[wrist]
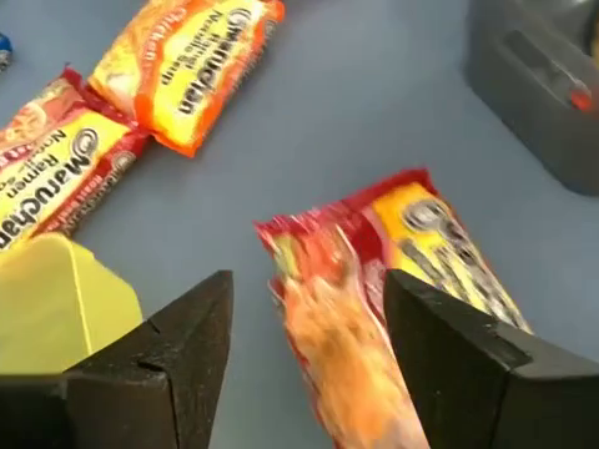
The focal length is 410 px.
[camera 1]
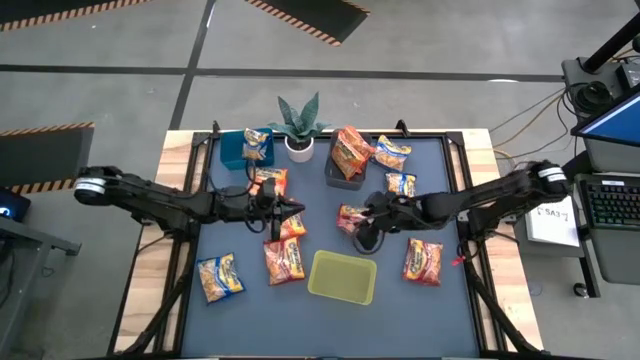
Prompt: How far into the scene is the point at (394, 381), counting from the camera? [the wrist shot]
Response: The depth is 15.7 cm.

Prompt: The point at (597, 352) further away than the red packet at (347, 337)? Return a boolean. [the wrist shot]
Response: True

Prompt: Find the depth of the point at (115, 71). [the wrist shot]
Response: 28.5 cm from the camera.

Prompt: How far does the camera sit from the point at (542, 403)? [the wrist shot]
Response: Estimated at 5.4 cm.

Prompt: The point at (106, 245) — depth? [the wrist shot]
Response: Roughly 27.0 cm from the viewpoint.

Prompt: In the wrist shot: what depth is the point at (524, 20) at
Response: I'd say 18.2 cm.

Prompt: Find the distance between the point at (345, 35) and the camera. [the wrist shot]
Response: 29.6 cm.

